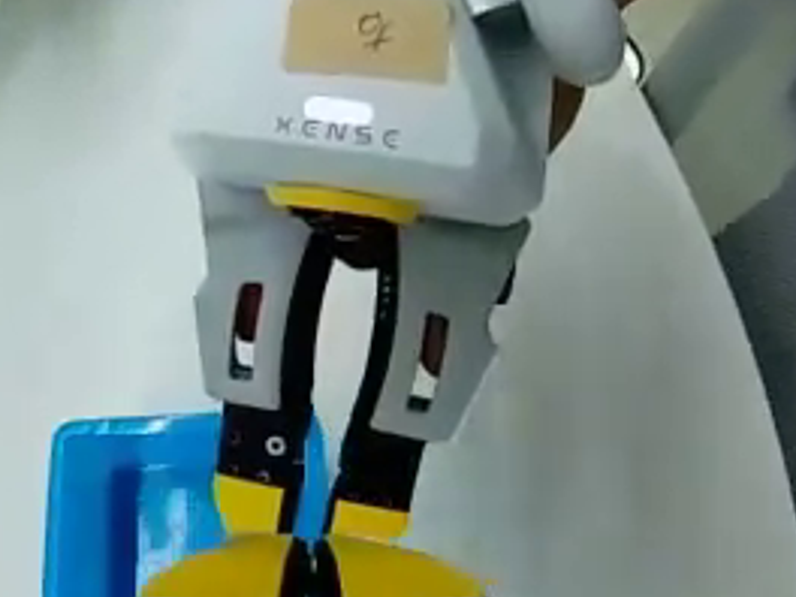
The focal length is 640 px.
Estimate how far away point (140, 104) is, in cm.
46.8
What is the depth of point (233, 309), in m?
0.17
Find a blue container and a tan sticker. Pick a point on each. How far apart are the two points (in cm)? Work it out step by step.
Blue container: pixel (128, 511), depth ≈ 29.0 cm
Tan sticker: pixel (342, 28), depth ≈ 9.6 cm
Gap in the image plane ≈ 18.9 cm
Depth gap = 29.0 − 9.6 = 19.4 cm
Distance = √(gap in the image plane² + depth gap²) = √(18.9² + 19.4²) = 27.1 cm
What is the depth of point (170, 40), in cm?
51.2
